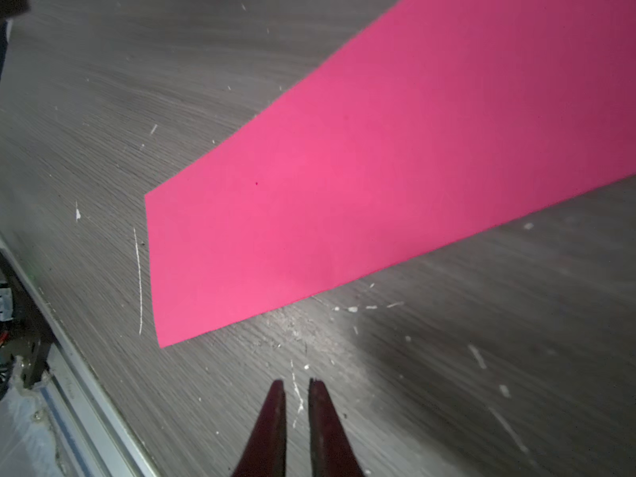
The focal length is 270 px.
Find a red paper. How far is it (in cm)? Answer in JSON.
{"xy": [477, 110], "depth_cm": 10.9}
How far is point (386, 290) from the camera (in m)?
0.12
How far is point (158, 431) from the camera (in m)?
0.19
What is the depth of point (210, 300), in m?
0.17
